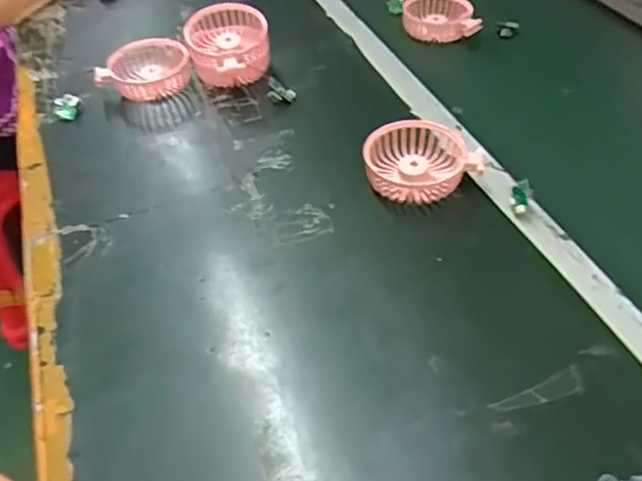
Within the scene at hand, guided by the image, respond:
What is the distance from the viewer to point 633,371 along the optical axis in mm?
392

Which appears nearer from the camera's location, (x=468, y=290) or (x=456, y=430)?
(x=456, y=430)

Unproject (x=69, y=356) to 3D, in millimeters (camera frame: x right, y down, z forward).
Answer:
(-189, 87, 426)

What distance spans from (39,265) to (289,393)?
24.8 cm

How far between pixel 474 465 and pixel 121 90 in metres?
0.52

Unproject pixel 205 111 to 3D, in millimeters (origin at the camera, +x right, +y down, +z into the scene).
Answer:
(-124, -139, 609)

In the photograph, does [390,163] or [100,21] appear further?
[100,21]

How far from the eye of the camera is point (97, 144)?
59.5 centimetres

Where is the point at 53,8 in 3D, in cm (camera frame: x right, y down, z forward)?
(-36.2, -31.4, 76.3)

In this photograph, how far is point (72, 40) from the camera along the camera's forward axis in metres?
0.76

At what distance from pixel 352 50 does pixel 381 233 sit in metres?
0.27

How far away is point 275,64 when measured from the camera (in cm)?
69.6

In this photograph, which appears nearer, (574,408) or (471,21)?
(574,408)

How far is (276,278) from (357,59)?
318 millimetres

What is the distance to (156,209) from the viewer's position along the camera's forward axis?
51.3 centimetres

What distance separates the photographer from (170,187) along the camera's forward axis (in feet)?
1.76

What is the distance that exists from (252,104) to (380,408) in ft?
1.23

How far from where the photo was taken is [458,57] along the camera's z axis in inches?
28.26

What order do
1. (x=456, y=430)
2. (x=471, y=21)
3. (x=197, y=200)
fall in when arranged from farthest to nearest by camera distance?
(x=471, y=21) → (x=197, y=200) → (x=456, y=430)

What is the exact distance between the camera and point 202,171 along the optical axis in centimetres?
55.6

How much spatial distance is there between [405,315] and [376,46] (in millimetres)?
359

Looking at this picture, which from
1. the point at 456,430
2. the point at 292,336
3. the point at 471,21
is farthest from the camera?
the point at 471,21

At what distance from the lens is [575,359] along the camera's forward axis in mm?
397
